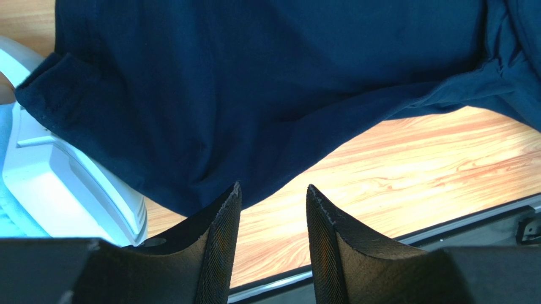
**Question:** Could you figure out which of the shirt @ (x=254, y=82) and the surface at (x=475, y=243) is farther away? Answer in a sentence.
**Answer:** Comparing the surface at (x=475, y=243) and the shirt @ (x=254, y=82), the more distant object is the surface at (x=475, y=243).

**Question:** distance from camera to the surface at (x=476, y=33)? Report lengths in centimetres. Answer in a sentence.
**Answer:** The distance between the lens and the surface at (x=476, y=33) is 26.5 centimetres.

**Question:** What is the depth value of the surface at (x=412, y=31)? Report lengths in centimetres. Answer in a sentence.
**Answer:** In camera coordinates, the surface at (x=412, y=31) has a depth of 24.5 centimetres.

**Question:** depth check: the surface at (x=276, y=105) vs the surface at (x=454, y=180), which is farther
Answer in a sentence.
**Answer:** For the surface at (x=276, y=105) versus the surface at (x=454, y=180), the deeper object is the surface at (x=454, y=180).

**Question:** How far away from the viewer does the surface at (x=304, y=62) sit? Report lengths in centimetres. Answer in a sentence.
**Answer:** The camera is separated from the surface at (x=304, y=62) by 23.1 centimetres.

